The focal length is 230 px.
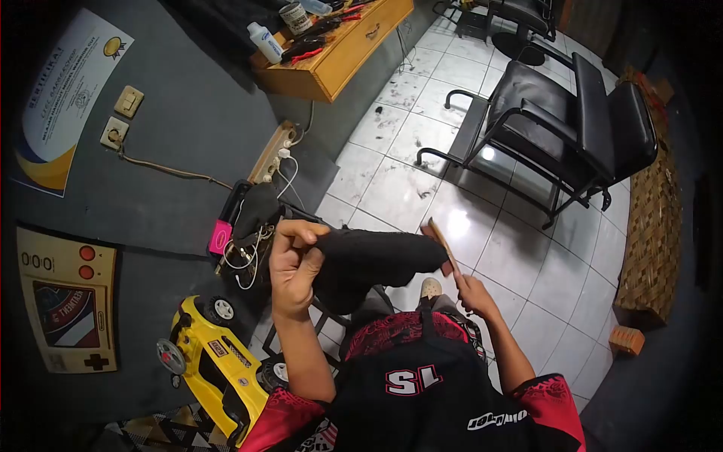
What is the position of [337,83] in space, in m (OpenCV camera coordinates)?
(-0.069, -0.519, 0.692)

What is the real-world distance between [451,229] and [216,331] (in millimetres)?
1259

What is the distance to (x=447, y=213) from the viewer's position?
4.038ft

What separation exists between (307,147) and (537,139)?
111.0 cm

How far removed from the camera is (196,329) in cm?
66.1

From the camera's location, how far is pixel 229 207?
0.882 metres

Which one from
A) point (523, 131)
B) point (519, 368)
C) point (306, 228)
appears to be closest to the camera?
point (306, 228)

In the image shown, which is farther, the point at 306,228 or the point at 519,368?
the point at 519,368

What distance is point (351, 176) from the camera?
1465mm

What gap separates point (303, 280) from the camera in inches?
9.11

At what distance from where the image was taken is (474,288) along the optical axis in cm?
42.8

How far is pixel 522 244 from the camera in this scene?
104.8 centimetres

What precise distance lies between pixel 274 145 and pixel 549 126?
41.56 inches

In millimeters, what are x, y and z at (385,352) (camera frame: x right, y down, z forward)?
(52, 221, 381)

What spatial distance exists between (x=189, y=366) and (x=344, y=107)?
1664 millimetres

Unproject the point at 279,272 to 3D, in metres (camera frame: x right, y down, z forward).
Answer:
(-0.083, 0.044, 0.234)

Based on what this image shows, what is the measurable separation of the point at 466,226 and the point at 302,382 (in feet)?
3.873

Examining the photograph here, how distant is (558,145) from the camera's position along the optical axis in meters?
0.571

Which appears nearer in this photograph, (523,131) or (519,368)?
(519,368)

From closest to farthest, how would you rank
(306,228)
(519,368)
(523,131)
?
1. (306,228)
2. (519,368)
3. (523,131)

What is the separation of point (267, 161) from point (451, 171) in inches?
39.22

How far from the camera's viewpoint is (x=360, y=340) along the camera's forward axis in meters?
0.491
